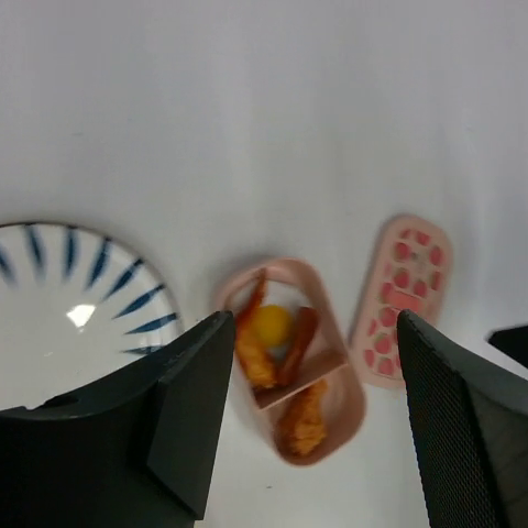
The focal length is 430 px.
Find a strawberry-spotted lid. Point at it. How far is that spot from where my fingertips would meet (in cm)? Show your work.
Where the fingertips would meet: pixel (311, 320), depth ≈ 14.9 cm
Strawberry-spotted lid: pixel (411, 261), depth ≈ 47.1 cm
Ahead = object depth − fingertip depth = 47.1 − 14.9 = 32.2 cm
Right of the fingertips ≈ 11.2 cm
Down from the fingertips ≈ -2.3 cm
Total distance = √(ahead² + right² + down²) = √(32.2² + 11.2² + (-2.3)²) = 34.2 cm
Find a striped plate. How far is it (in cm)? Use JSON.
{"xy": [57, 307], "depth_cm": 32.9}
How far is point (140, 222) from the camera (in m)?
0.358
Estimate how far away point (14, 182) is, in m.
0.318
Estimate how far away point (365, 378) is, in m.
0.450
